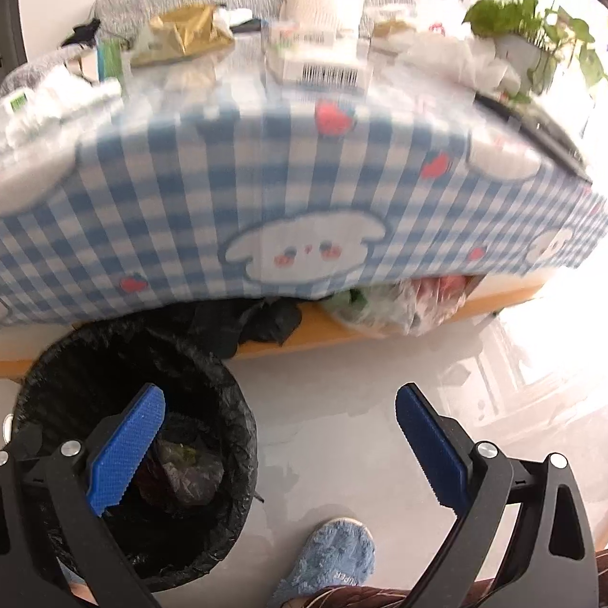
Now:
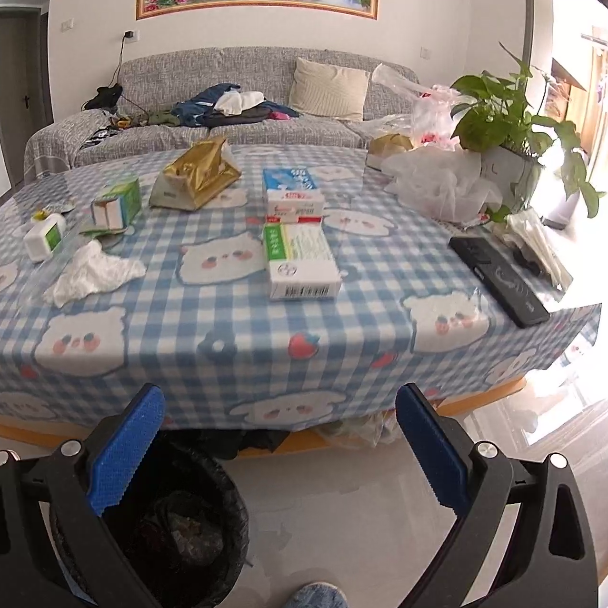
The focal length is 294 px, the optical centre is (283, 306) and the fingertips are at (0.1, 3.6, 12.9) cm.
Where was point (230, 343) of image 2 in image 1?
[229, 109]
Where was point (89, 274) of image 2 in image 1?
[50, 97]
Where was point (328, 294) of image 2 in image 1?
[357, 83]
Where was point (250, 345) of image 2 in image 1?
[258, 107]
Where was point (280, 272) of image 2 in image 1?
[295, 54]
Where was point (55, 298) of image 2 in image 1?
[8, 137]
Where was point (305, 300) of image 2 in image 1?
[329, 88]
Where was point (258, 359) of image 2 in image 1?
[271, 131]
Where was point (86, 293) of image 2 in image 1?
[45, 118]
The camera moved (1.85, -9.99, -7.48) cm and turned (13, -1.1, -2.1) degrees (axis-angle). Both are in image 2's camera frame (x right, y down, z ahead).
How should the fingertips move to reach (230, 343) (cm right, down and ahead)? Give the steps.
Match in image 1: (229, 109)
Lens distortion: too large to triangulate
Estimated depth: about 22.0 cm
Right of the camera = (x - centre x) * depth / focal length = (230 - 283) * 22.0 / 294 = -4.0 cm
Down from the camera = (y - centre y) * depth / focal length = (343 - 306) * 22.0 / 294 = 2.8 cm
Offset = (right, down, depth) - fingertips = (-4.0, 2.8, 22.0) - (0.1, 3.6, 12.9) = (-4.1, -0.8, 9.1) cm
Between the fingers? no
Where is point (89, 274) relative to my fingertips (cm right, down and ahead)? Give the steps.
Match in image 1: (50, 97)
Lens distortion: too large to triangulate
Estimated depth: about 23.5 cm
Right of the camera: about -18.5 cm
Down from the camera: about -3.1 cm
Offset = (right, down, depth) - fingertips = (-18.5, -3.1, 23.5) - (0.1, 3.6, 12.9) = (-18.6, -6.7, 10.6) cm
Between the fingers? no
